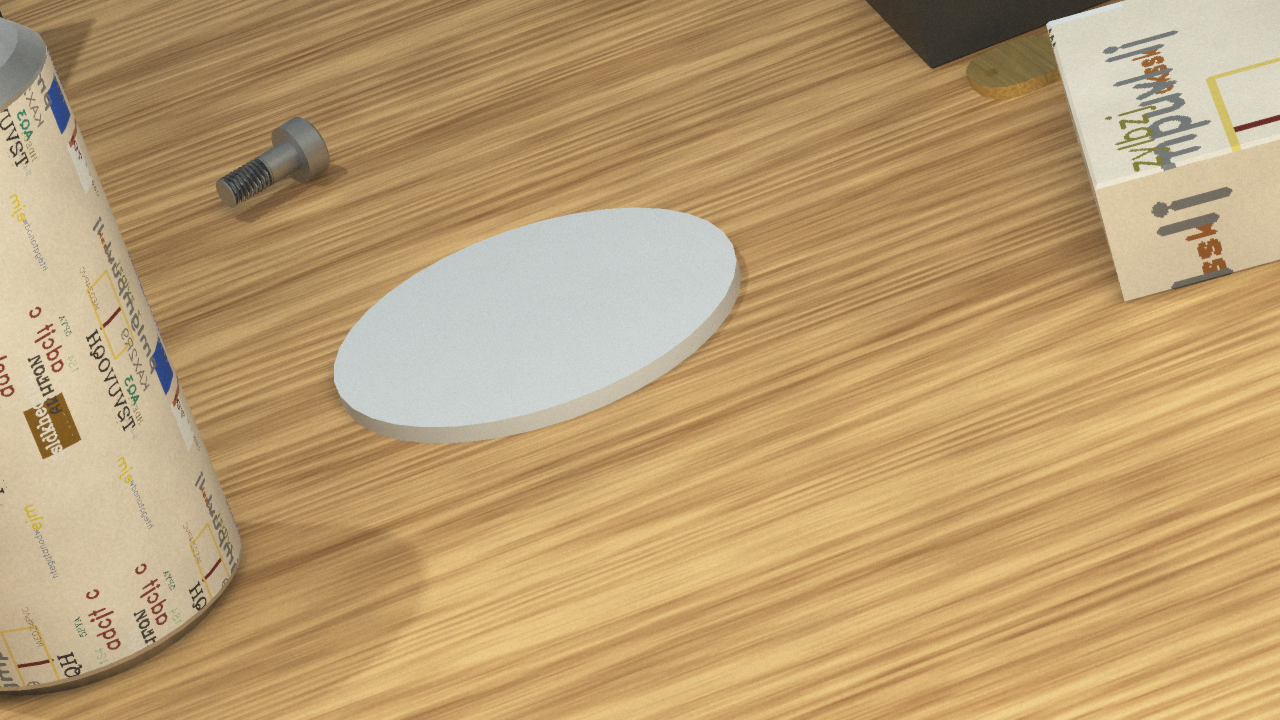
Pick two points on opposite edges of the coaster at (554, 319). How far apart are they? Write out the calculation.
Actual span ≈ 9.0 cm
Edge pixels: (338, 391), (736, 259)
Span in pixels = √((736 − 338)² + (391 − 259)²) = 419 px
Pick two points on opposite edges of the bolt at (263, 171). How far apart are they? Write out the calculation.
Actual span ≈ 2.9 cm
Edge pixels: (220, 197), (321, 137)
Span in pixels = √((321 − 220)² + (197 − 137)²) = 117 px
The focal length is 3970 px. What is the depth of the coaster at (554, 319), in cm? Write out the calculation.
Distance = focal length × actual span / span in pixels = 3970 × 9.0 / 419 = 85.3 cm
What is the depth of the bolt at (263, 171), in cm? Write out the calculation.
Distance = focal length × actual span / span in pixels = 3970 × 2.9 / 117 = 98.4 cm
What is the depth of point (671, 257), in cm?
86.5
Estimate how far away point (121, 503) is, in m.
0.769
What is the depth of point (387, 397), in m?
0.846
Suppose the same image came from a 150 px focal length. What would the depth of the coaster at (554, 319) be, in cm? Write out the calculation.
Distance = focal length × actual span / span in pixels = 150 × 9.0 / 419 = 3.2 cm
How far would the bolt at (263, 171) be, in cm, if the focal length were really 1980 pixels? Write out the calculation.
Distance = focal length × actual span / span in pixels = 1980 × 2.9 / 117 = 49.1 cm
